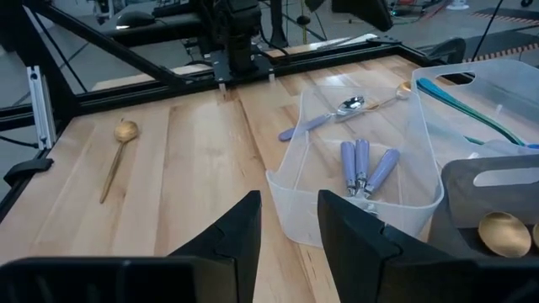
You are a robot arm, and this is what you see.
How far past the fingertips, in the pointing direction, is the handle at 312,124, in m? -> About 0.327 meters.
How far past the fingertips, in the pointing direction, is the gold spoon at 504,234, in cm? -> About 10.3 centimeters.
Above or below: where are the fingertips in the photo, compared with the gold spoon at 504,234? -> Above.
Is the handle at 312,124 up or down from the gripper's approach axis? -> Down.
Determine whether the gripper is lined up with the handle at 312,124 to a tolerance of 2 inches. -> No.
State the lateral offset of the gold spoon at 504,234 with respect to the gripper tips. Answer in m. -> Right: 0.199 meters.
